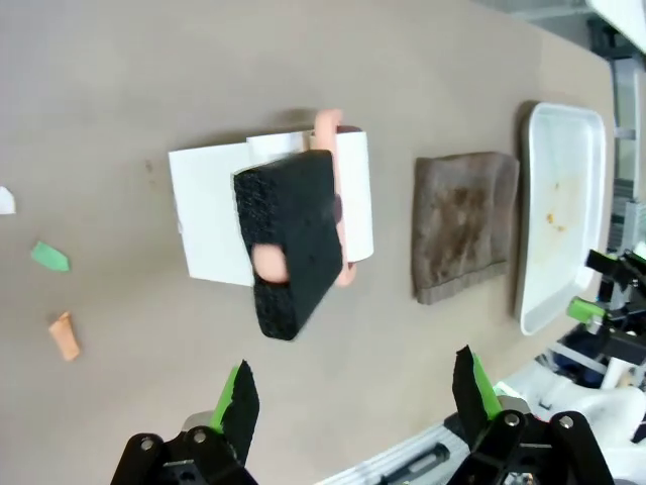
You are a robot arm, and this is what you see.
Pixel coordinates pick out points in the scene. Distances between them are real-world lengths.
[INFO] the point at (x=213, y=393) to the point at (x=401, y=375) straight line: 23.6 centimetres
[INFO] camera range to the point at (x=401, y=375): 44.0 centimetres
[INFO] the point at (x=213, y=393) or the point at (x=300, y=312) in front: The point at (x=300, y=312)
